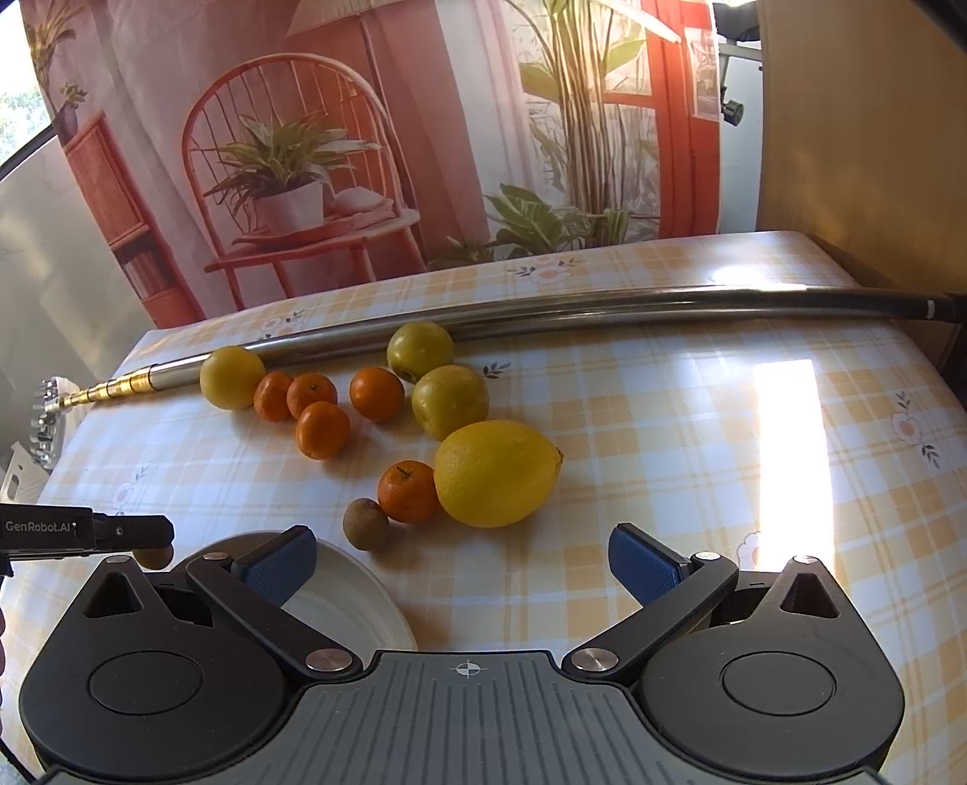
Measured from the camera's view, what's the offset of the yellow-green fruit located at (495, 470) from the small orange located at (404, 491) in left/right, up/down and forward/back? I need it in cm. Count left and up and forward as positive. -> [-4.6, 1.4, -2.7]
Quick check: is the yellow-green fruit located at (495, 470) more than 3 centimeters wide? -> yes
